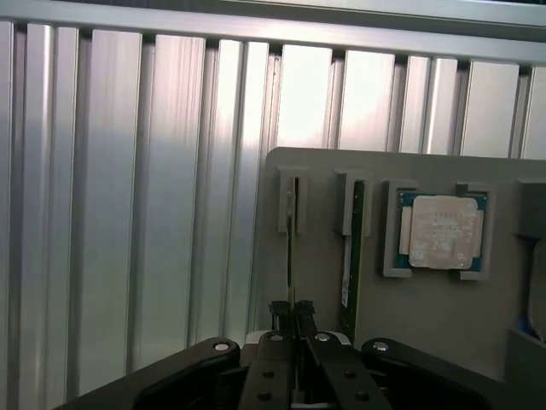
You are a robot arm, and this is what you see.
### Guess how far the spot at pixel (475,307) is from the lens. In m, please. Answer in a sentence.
The distance from the camera to the spot at pixel (475,307) is 0.213 m.

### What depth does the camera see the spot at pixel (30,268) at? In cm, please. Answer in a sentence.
Along the camera's viewing axis, the spot at pixel (30,268) is 21.8 cm out.

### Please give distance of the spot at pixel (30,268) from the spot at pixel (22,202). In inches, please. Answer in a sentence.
The real-world distance between the spot at pixel (30,268) and the spot at pixel (22,202) is approximately 1.7 in.

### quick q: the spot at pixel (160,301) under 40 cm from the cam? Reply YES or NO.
YES

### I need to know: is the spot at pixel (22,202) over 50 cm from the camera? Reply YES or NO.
NO

